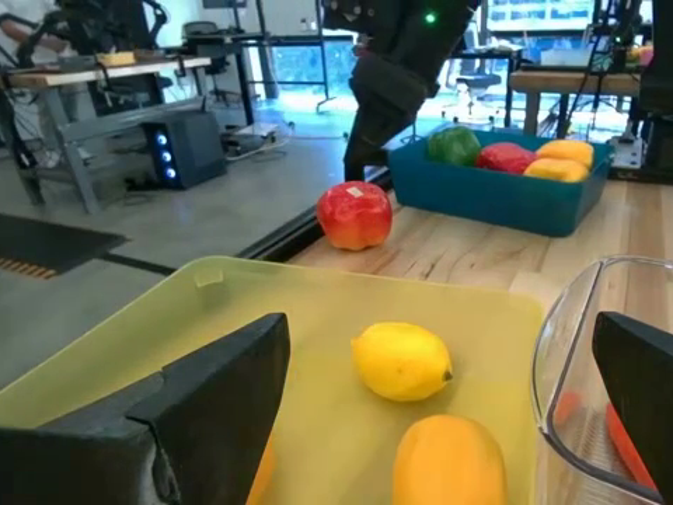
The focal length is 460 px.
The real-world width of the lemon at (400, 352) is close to 6.0 centimetres.
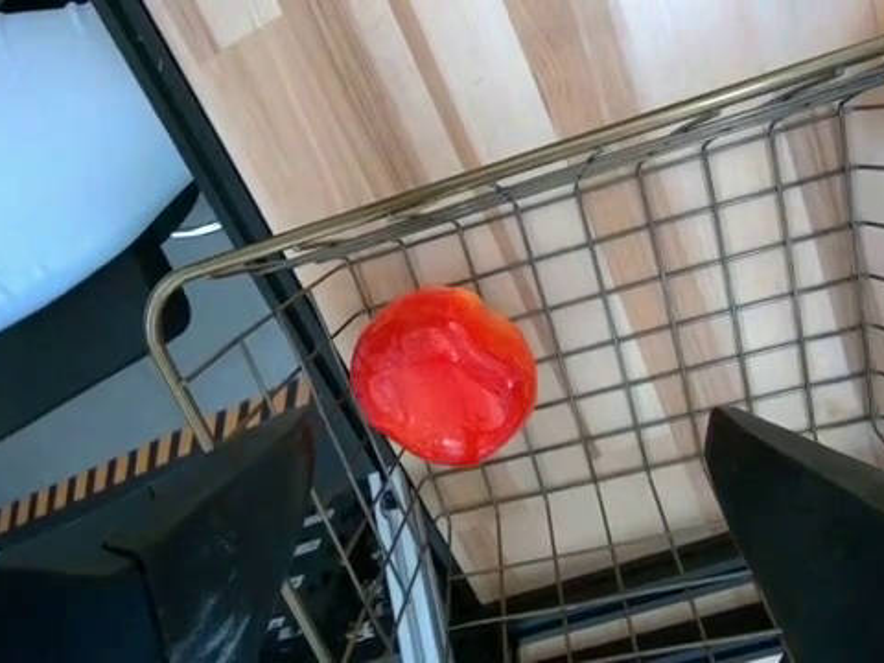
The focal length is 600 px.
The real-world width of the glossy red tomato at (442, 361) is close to 7.5 centimetres.
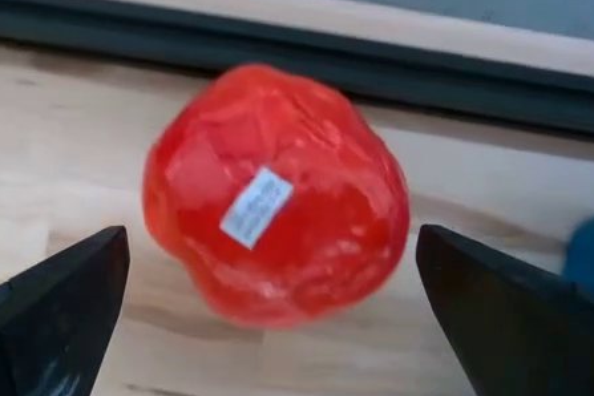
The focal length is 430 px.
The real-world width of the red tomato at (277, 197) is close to 6.5 centimetres.
